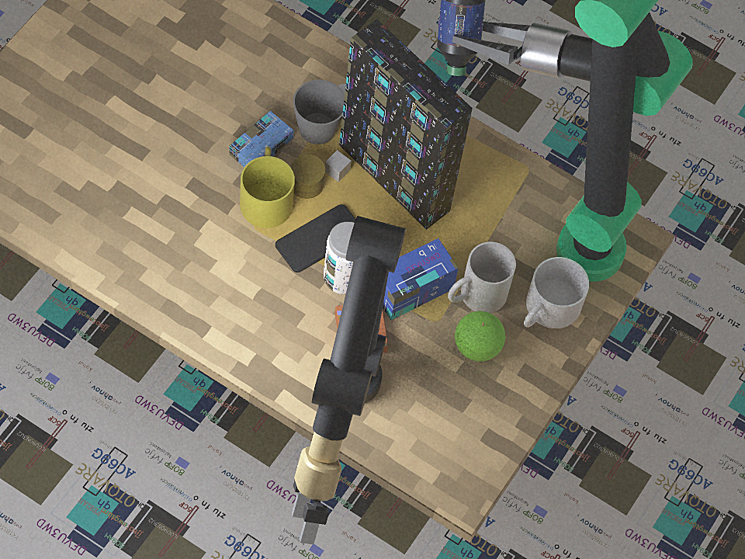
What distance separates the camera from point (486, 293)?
3211 millimetres

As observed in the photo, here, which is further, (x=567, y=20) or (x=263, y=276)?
(x=567, y=20)

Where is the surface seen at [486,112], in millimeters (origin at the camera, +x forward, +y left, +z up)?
(4340, -248, 364)

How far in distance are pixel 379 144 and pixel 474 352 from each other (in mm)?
384

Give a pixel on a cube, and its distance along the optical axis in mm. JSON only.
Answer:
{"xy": [337, 165], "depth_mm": 3347}

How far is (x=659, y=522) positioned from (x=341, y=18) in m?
1.333

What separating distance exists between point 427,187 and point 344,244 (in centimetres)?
17.9

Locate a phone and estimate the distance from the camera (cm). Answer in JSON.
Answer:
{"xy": [311, 239], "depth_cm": 330.4}

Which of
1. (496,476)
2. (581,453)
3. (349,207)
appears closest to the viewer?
(496,476)

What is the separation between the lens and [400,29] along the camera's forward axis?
442.5cm

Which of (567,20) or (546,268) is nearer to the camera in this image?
(546,268)

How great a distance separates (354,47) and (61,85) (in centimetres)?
58.2

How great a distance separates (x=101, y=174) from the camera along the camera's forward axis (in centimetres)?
334.2

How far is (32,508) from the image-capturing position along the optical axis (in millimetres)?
3842

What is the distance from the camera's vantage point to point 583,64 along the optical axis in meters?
2.977

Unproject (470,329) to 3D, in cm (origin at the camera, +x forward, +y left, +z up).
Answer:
(317.7, -15.7, -8.0)

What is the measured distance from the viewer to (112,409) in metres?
3.950

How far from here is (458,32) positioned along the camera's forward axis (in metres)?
3.043

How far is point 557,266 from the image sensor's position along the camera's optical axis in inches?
128.61
